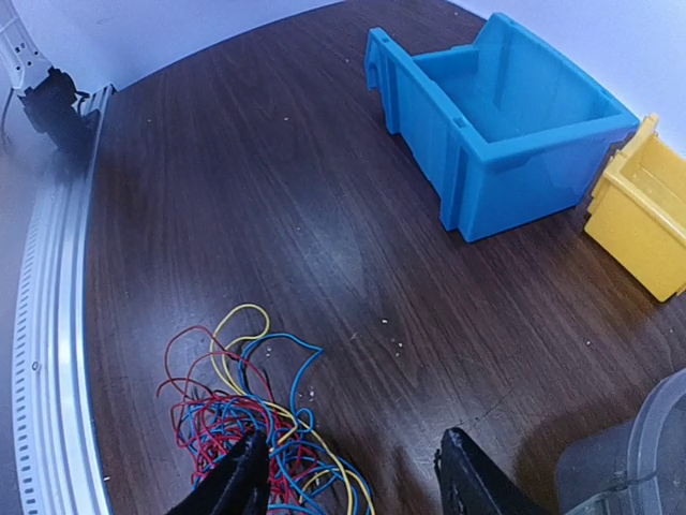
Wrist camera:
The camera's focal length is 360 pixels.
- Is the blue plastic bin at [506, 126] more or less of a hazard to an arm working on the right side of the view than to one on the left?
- More
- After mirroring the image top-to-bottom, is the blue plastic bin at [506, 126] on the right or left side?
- Right
